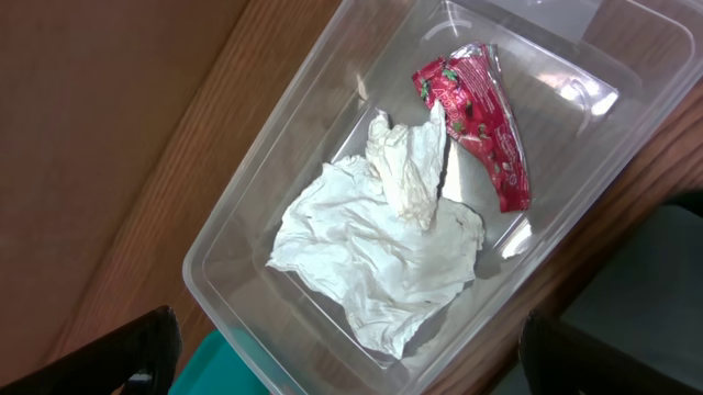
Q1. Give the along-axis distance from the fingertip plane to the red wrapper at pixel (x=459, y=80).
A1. ~0.226 meters.

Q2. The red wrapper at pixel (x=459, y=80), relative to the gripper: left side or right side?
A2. Right.

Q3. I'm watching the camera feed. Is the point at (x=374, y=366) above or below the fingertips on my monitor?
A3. Below.

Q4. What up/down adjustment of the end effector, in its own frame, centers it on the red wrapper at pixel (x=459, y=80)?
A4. Up: 0.037 meters.

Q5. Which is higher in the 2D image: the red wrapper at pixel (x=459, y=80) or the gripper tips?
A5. The red wrapper at pixel (x=459, y=80).

